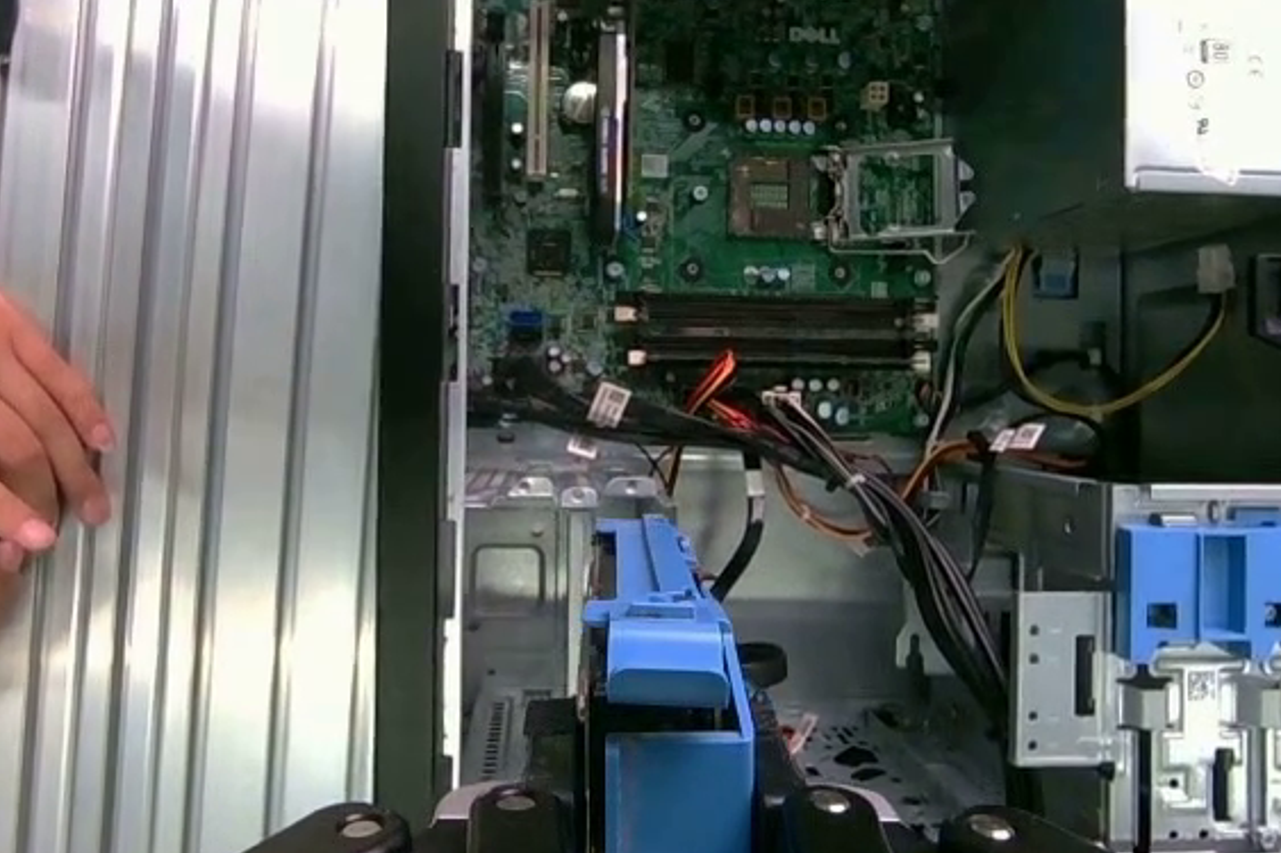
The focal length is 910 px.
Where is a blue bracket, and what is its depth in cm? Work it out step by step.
Location: (1245, 588)
Edges: (1223, 526), (1226, 649)
Size in the image = sqrt((1226 - 1223)^2 + (649 - 526)^2) = 123 px
Real size ≈ 4.2 cm
Distance = focal length * real size / size in the image = 910 * 4.2 / 123 = 31.1 cm
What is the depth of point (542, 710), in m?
0.144
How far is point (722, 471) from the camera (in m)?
0.464
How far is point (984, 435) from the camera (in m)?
0.460
